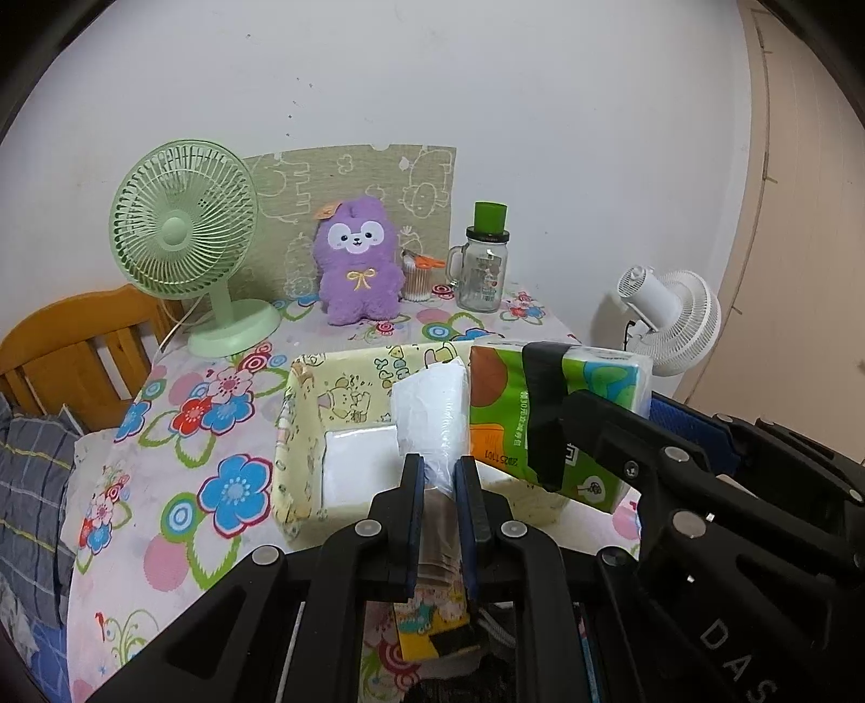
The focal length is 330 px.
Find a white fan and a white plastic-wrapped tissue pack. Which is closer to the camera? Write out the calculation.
White fan: at (668, 317), depth ≈ 63.2 cm
White plastic-wrapped tissue pack: at (430, 417), depth ≈ 13.4 cm
Compare the depths: 13.4 < 63.2
Answer: white plastic-wrapped tissue pack
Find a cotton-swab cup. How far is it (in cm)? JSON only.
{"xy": [417, 276], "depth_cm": 55.6}
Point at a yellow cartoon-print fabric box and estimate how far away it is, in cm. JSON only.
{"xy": [303, 422], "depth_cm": 24.0}
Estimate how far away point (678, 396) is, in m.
1.13
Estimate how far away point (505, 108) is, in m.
0.47
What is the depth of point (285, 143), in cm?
41.7
